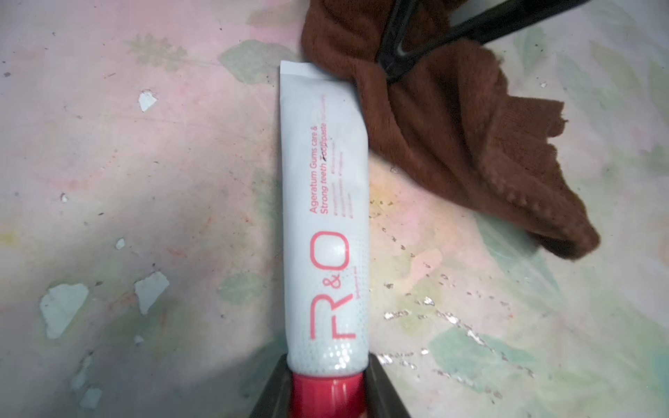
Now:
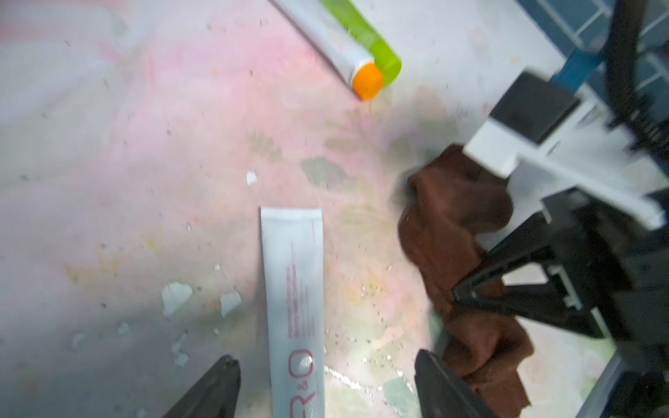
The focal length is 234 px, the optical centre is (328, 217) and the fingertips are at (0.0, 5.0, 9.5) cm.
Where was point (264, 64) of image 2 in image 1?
out of view
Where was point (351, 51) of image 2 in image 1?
out of view
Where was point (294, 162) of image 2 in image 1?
[209, 59]
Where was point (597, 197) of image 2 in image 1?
out of view
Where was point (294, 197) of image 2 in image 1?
[220, 108]
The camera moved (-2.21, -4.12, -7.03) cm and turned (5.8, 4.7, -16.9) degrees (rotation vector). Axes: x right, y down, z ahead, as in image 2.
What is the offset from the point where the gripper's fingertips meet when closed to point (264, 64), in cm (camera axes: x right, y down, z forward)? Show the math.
Same point in image 1: out of view, so can't triangulate
Depth by eye ≈ 22.5 cm
Right of the camera ≈ -6.2 cm
Down from the camera ≈ -13.9 cm
From the fingertips = (right, down, depth) - fingertips = (-6.2, -13.9, 22.5) - (0.0, 5.0, 9.5) = (-6.2, -18.9, 13.0) cm
Would closing now pinch that exact spot? no
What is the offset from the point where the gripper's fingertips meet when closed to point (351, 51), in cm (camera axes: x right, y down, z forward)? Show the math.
Same point in image 1: out of view, so can't triangulate
Depth by eye ≈ 22.5 cm
Right of the camera ≈ 2.2 cm
Down from the camera ≈ -15.0 cm
From the fingertips = (right, down, depth) - fingertips = (2.2, -15.0, 22.5) - (0.0, 5.0, 9.5) = (2.2, -20.0, 13.0) cm
Would closing now pinch that exact spot? no
